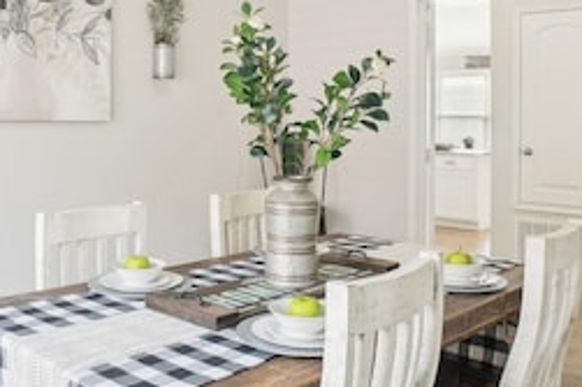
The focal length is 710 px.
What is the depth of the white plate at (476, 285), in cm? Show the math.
Endpoints: (447, 292), (506, 278)
Real size ≈ 17.8 cm
Size in the image = sqrt((506 - 447)^2 + (292 - 278)^2) = 61 px
Distance = focal length * real size / size in the image = 710 * 17.8 / 61 = 207.2 cm
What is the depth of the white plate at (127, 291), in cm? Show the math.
Endpoints: (88, 287), (182, 284)
Real size ≈ 27.1 cm
Size in the image = sqrt((182 - 88)^2 + (287 - 284)^2) = 94 px
Distance = focal length * real size / size in the image = 710 * 27.1 / 94 = 204.7 cm
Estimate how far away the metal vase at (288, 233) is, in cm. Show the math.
Endpoints: (291, 176), (291, 289)
Real size ≈ 32.6 cm
Size in the image = 289 - 176 = 113 px
Distance = focal length * real size / size in the image = 710 * 32.6 / 113 = 204.8 cm
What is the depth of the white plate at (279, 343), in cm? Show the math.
Endpoints: (239, 323), (322, 355)
Real size ≈ 20.2 cm
Size in the image = sqrt((322 - 239)^2 + (355 - 323)^2) = 89 px
Distance = focal length * real size / size in the image = 710 * 20.2 / 89 = 161.1 cm
